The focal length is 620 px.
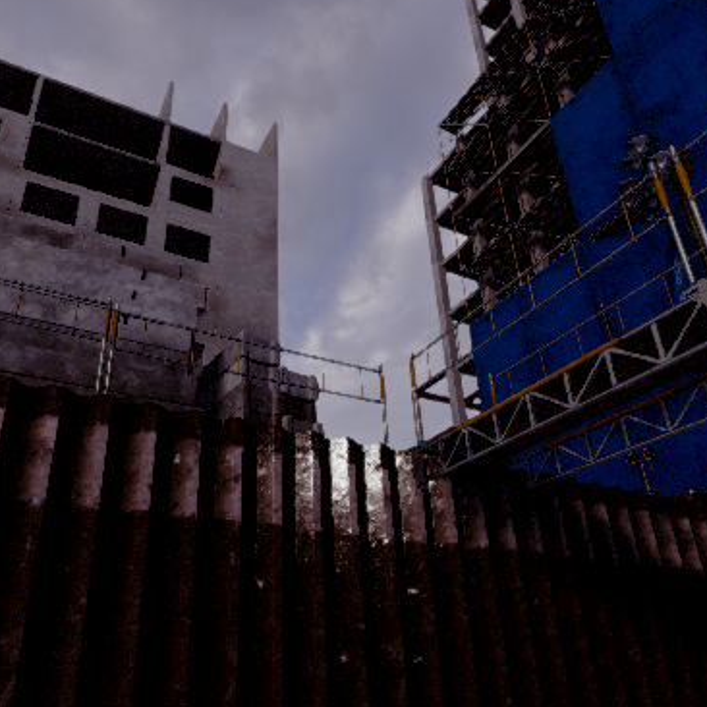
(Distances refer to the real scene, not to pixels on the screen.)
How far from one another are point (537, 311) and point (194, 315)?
25.9 metres

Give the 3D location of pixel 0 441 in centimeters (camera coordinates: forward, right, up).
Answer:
(565, -343, -86)

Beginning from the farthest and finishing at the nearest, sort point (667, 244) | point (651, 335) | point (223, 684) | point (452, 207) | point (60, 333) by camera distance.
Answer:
point (452, 207) > point (667, 244) > point (60, 333) > point (651, 335) > point (223, 684)

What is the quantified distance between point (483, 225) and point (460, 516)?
34342 mm

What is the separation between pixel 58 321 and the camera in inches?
285

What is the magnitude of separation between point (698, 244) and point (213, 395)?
15239 millimetres

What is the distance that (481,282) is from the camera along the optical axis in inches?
1517

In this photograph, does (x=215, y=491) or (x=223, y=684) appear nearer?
(x=223, y=684)

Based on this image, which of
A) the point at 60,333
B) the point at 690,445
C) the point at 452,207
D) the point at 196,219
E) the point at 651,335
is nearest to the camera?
the point at 651,335

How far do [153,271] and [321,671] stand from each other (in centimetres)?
595

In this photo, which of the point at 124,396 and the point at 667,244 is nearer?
the point at 124,396

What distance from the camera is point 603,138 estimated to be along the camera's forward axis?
30719 millimetres

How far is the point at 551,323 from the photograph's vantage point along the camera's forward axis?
3068 cm

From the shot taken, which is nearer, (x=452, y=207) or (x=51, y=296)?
(x=51, y=296)

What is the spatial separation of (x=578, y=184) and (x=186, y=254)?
24249mm

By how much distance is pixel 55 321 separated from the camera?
7.22 m

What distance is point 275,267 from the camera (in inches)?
1617

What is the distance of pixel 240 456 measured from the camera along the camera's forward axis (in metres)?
6.89

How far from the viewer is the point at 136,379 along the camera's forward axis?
7.40 meters

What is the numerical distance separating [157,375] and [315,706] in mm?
4218

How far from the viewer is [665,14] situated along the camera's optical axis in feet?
96.4

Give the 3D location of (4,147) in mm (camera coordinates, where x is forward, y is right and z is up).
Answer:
(34636, -19973, 11589)

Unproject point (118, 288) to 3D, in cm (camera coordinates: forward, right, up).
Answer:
(788, -308, 82)
